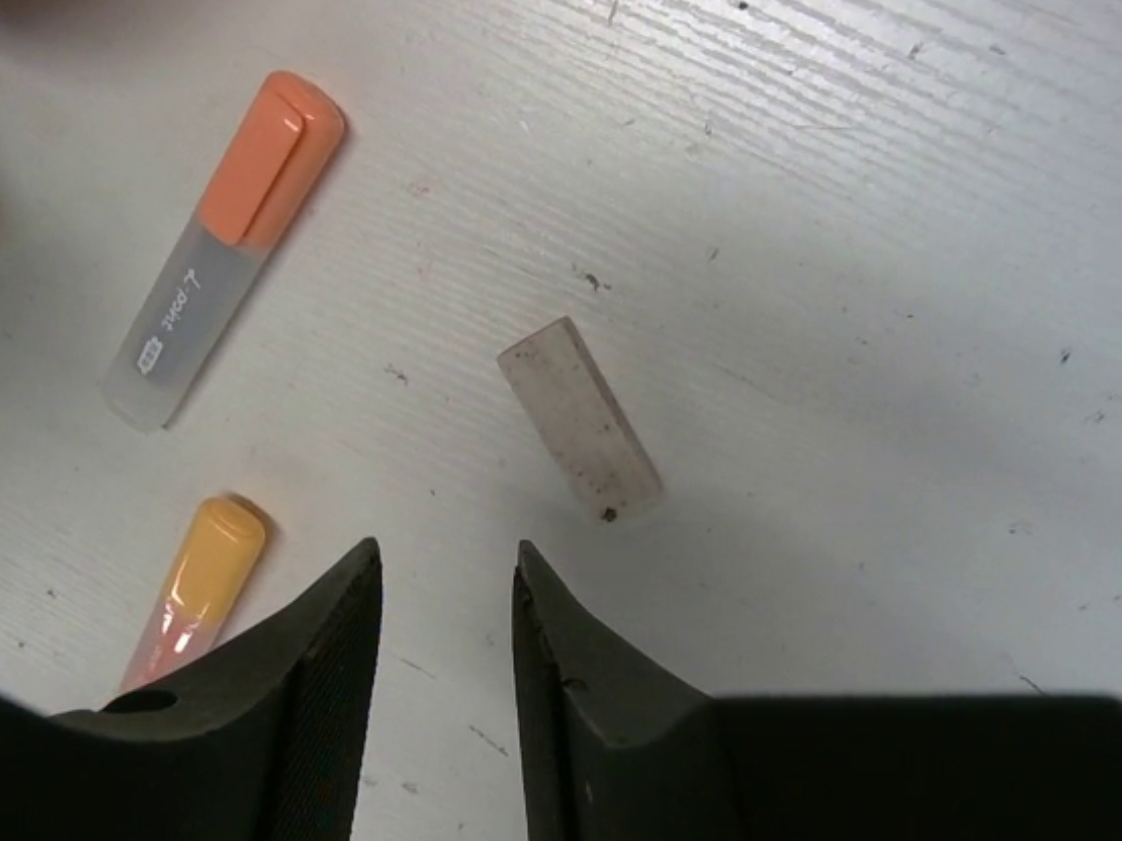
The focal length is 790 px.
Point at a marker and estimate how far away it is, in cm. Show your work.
Position in the image: (288, 138)
Edges: (183, 232), (257, 274)
Size in the image = sqrt((257 - 183)**2 + (274 - 232)**2) = 85 px
Real size ~ 2.3 cm
Depth = focal length * real size / size in the image = 790 * 2.3 / 85 = 21.4 cm
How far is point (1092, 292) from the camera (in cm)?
17.3
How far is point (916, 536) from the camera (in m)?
0.201
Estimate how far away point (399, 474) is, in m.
0.241
